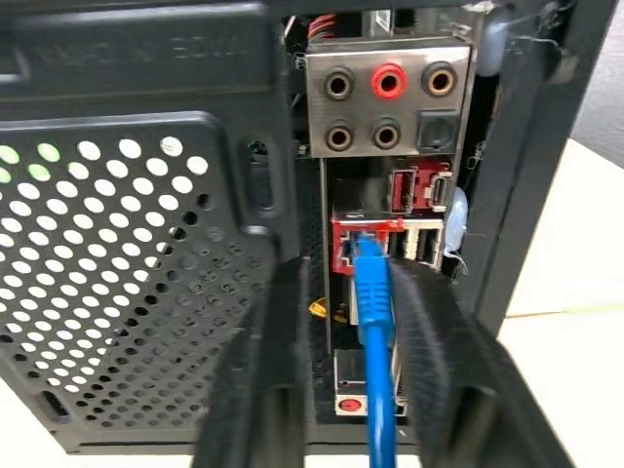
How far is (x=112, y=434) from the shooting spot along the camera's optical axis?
0.601ft

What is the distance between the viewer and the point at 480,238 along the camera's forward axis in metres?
0.122

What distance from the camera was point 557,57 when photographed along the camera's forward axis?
3.61 inches

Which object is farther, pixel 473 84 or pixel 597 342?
pixel 597 342

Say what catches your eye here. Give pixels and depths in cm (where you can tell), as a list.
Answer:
- blue ethernet cable (374,391)
- red-framed port (337,249): 12.0 cm

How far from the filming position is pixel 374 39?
93 millimetres

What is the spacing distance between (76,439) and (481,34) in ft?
0.768

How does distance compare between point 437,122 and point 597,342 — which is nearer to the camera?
point 437,122

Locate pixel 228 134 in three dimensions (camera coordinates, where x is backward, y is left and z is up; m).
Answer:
(-0.097, 0.020, 0.025)

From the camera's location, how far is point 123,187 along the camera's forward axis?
0.105 metres

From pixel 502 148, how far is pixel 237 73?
2.90 inches

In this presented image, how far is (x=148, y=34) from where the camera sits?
8.2 centimetres

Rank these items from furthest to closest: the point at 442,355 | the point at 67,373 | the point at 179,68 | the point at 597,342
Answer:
the point at 597,342 > the point at 67,373 > the point at 179,68 > the point at 442,355

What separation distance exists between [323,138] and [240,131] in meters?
0.021

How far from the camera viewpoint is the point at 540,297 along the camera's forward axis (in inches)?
10.34

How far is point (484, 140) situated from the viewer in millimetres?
105

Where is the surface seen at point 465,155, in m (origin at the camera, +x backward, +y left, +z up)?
(-0.108, -0.045, 0.022)

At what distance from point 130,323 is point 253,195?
0.230ft
